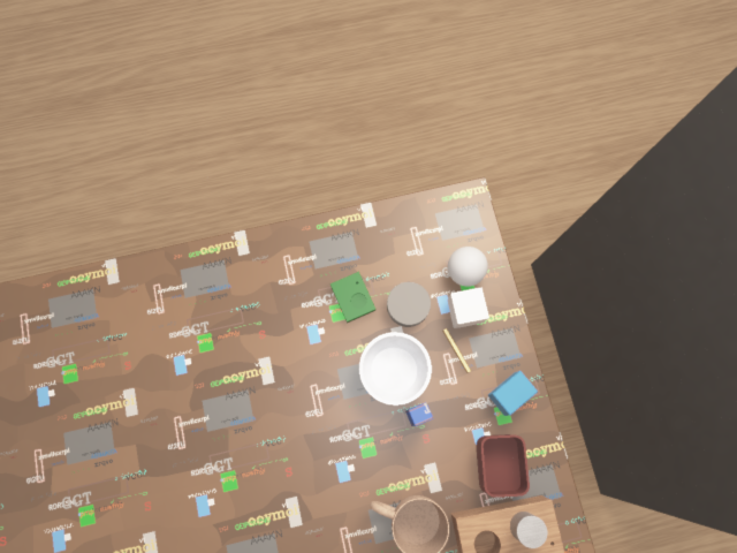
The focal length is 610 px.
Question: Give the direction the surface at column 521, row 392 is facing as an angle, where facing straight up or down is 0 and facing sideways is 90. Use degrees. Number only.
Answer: 0

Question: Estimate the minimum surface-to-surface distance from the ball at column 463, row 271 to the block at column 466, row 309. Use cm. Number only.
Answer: 0.8

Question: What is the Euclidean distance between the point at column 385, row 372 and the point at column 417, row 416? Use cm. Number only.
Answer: 9.9

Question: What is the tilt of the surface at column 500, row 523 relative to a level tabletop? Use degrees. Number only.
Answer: 0

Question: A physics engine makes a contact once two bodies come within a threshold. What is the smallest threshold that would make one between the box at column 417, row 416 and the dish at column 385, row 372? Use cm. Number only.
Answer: 0.9

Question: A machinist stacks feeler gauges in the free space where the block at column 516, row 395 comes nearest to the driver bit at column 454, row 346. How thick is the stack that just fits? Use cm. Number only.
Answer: 3.9

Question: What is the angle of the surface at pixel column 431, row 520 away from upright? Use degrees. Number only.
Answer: 90

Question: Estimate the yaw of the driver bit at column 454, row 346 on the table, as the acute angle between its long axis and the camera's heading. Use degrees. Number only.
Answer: 30

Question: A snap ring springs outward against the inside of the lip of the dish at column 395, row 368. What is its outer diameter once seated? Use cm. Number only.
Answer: 8.9

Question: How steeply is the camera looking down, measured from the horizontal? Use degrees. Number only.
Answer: 77

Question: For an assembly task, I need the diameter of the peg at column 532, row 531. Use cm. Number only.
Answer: 3.7

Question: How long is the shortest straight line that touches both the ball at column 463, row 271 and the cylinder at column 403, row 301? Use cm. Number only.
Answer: 4.0

